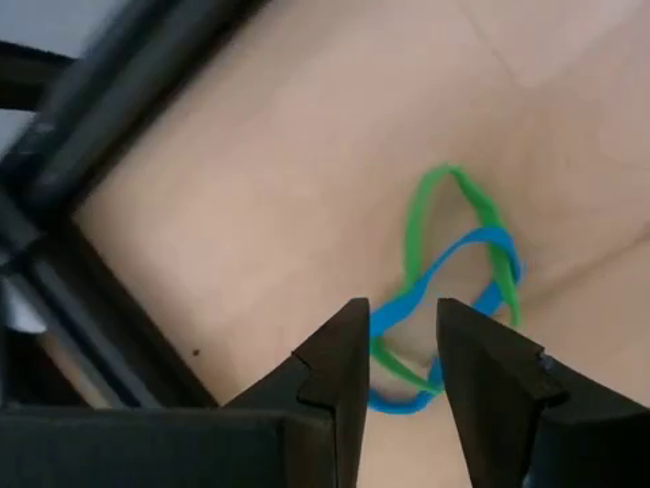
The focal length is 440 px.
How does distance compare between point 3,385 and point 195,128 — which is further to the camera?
point 3,385

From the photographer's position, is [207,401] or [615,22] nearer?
[615,22]

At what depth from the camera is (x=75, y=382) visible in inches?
6.96

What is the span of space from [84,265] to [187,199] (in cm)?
4.6

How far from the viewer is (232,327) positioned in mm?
157

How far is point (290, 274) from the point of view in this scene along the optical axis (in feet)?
0.473

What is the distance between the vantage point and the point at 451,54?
0.112 m

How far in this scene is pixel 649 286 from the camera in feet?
0.357

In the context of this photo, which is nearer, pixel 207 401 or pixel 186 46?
pixel 186 46

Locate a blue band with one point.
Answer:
(450,290)

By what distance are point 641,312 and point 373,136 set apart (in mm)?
88

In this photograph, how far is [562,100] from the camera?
4.17 inches

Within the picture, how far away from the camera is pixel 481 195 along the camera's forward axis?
117 mm

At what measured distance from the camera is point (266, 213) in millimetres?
142

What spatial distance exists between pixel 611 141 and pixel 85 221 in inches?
6.72

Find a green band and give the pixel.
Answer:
[432, 224]

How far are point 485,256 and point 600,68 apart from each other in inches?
2.18

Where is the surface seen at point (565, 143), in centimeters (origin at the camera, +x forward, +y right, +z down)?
(10.8, 6.2, -2.6)

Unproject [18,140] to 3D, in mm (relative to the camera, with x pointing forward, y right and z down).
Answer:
(142, -93, -32)
